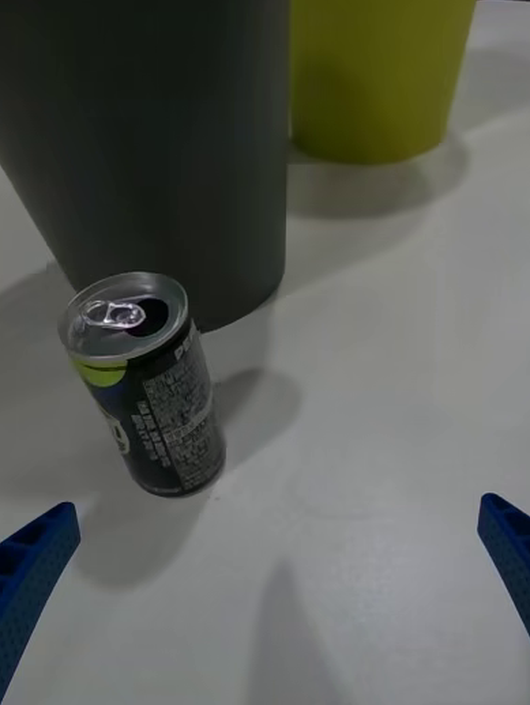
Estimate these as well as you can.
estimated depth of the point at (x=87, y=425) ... 31.1cm
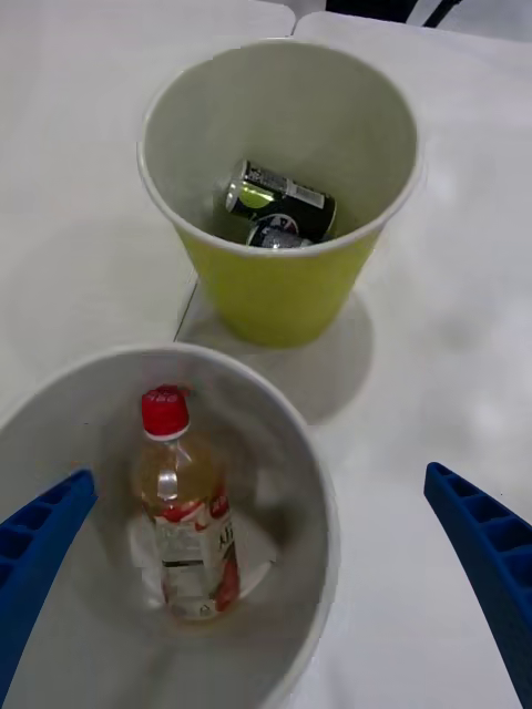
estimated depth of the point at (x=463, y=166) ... 58.2cm
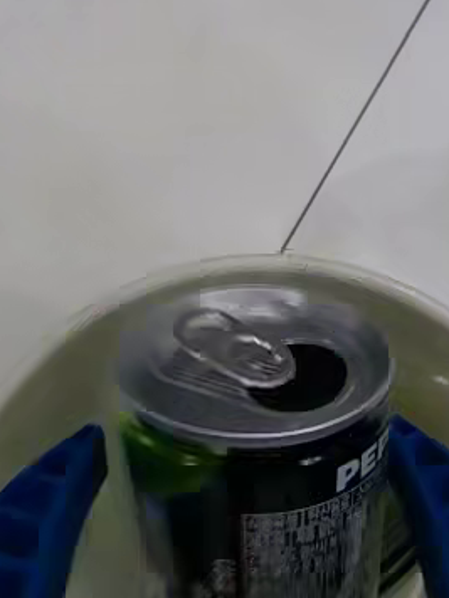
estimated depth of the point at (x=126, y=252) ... 47.5cm
